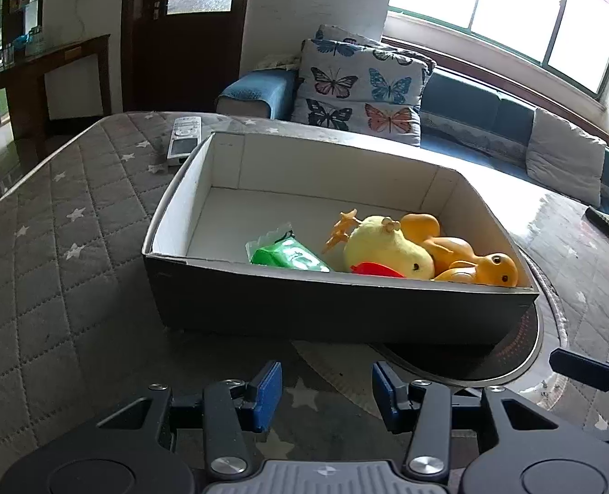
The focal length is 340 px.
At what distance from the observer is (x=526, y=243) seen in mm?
392

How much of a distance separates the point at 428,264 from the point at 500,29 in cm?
281.7

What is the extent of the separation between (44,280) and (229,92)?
111.0cm

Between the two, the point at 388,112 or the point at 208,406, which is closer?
the point at 208,406

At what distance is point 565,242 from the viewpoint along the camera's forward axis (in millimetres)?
424

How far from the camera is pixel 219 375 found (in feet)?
0.69

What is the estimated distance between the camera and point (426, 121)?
1701mm

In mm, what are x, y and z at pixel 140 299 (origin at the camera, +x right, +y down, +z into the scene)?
(-133, 39, 249)

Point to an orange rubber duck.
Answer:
(476, 263)

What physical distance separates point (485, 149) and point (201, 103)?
70.84 inches

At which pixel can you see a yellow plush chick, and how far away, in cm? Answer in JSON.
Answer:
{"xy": [387, 249], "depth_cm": 25.3}

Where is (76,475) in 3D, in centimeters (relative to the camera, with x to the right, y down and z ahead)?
(-4.7, 4.2, 4.4)

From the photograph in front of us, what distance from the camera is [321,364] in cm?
22.6

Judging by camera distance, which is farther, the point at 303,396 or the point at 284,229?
the point at 284,229

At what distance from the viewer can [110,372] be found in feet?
0.64

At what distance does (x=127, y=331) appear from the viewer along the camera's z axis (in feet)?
0.74

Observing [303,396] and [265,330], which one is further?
[265,330]

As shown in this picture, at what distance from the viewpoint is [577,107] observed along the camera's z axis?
1.93m

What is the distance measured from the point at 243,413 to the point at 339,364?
14.0 cm

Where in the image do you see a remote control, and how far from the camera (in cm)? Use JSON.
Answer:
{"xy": [183, 136], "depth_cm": 46.0}

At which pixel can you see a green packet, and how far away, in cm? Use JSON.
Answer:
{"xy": [287, 256], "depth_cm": 25.3}

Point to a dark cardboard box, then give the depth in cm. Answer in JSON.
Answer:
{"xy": [326, 308], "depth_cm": 20.9}
